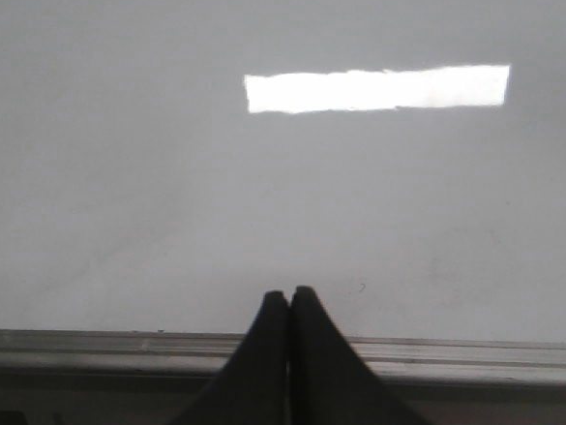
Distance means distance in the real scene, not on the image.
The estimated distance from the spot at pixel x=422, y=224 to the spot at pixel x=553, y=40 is 12 cm.
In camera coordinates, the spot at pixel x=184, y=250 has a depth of 26 cm.
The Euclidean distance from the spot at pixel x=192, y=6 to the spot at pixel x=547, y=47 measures 20 cm.
